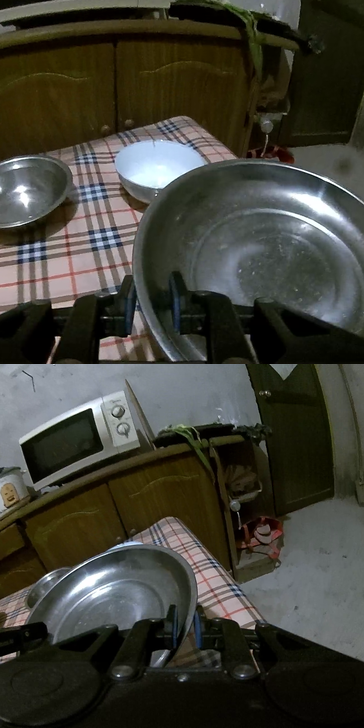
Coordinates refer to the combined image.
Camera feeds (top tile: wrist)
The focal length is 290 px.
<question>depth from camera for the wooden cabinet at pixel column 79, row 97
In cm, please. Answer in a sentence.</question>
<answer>The estimated depth of the wooden cabinet at pixel column 79, row 97 from the camera is 61.2 centimetres.</answer>
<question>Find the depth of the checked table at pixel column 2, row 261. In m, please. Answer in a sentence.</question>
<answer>The checked table at pixel column 2, row 261 sits 0.303 metres from the camera.</answer>
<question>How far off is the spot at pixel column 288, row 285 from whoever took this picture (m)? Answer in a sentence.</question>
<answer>The depth of the spot at pixel column 288, row 285 is 0.188 metres.</answer>
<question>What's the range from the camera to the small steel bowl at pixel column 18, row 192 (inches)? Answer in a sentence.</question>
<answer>Seen from the camera, the small steel bowl at pixel column 18, row 192 lies at a depth of 15.9 inches.</answer>
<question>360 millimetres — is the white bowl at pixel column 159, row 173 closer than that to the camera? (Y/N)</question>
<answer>N</answer>
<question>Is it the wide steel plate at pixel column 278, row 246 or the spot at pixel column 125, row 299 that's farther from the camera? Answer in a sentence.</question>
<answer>Comparing the spot at pixel column 125, row 299 and the wide steel plate at pixel column 278, row 246, the more distant object is the wide steel plate at pixel column 278, row 246.</answer>
